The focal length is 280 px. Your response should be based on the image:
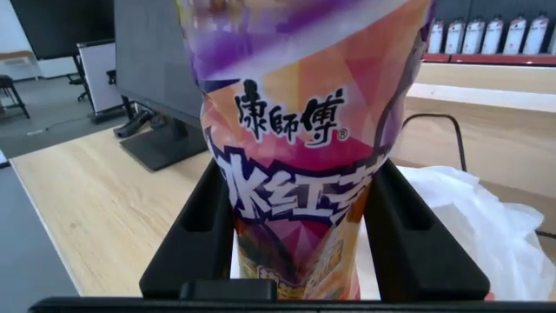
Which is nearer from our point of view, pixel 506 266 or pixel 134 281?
pixel 506 266

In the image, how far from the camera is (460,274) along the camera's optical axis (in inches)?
2.62

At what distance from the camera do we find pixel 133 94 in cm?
69.0

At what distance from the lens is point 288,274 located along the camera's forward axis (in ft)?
0.33

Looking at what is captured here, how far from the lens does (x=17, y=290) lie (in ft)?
4.64

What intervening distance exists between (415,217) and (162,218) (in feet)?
1.40

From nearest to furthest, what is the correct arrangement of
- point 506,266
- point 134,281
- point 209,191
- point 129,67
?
point 209,191, point 506,266, point 134,281, point 129,67

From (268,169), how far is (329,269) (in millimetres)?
53

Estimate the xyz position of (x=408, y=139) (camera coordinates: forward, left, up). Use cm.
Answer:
(50.8, -23.6, 3.3)

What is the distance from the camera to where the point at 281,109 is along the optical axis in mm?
64

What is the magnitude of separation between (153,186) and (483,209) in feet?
1.62

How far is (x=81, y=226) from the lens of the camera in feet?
1.44

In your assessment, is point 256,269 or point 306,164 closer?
point 306,164

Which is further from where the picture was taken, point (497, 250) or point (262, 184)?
point (497, 250)

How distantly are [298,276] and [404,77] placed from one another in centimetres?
7.4

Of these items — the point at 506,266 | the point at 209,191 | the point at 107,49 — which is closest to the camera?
the point at 209,191

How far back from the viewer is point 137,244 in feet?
1.30

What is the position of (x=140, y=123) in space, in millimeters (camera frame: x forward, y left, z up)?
(787, 381, 98)

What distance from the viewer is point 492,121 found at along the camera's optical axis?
414 mm

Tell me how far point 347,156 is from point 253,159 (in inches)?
0.96

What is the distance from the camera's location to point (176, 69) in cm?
52.5

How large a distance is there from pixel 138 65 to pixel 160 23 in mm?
143

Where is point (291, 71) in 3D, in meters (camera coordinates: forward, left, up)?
(0.059, -0.003, 0.018)
